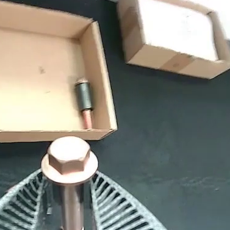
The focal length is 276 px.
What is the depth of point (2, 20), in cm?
31.1
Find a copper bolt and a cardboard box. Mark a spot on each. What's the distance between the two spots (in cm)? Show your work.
Copper bolt: pixel (69, 205), depth ≈ 12.0 cm
Cardboard box: pixel (35, 136), depth ≈ 28.5 cm
Difference across the image ≈ 5.7 cm
Depth difference = 28.5 - 12.0 = 16.5 cm
Total distance = √(difference across the image² + depth difference²) = √(5.7² + 16.5²) = 17.5 cm
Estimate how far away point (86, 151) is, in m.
0.110
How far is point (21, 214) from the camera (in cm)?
9.4
